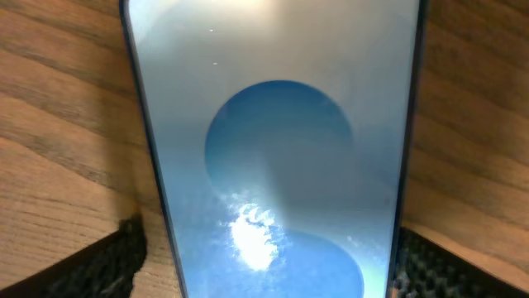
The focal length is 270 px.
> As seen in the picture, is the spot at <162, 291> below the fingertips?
yes
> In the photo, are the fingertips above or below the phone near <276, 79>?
below
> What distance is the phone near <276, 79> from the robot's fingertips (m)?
0.058
